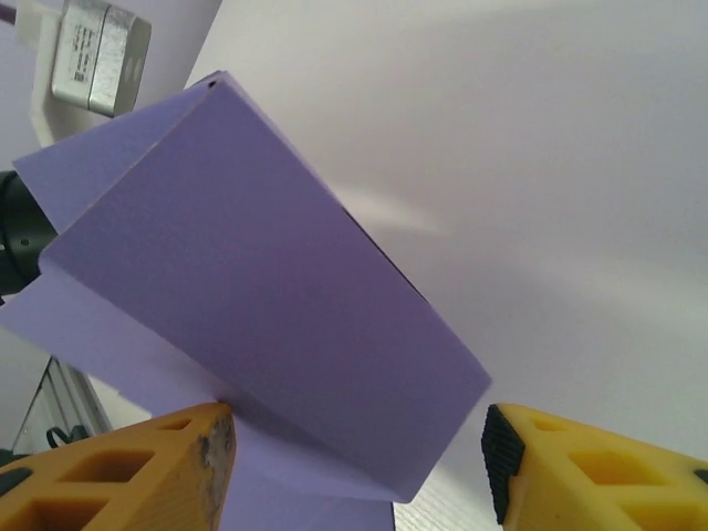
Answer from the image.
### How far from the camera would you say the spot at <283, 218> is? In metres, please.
0.080

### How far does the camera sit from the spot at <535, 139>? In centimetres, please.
26.7

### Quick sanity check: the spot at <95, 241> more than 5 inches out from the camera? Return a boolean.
False

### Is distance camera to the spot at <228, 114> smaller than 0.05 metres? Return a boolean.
False

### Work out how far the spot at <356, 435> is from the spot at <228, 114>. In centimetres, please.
6.8

